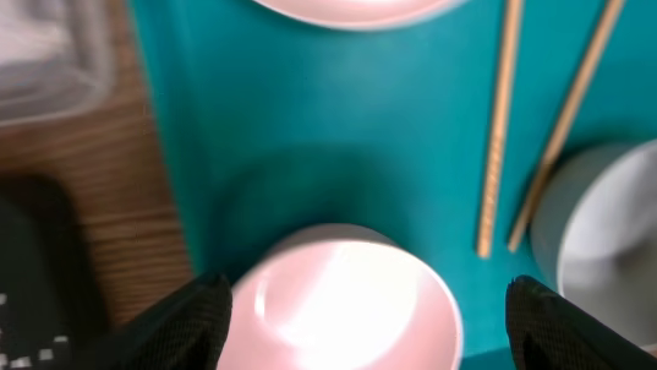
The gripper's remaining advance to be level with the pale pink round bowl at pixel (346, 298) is 0.098 m.
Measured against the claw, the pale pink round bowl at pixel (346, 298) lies left.
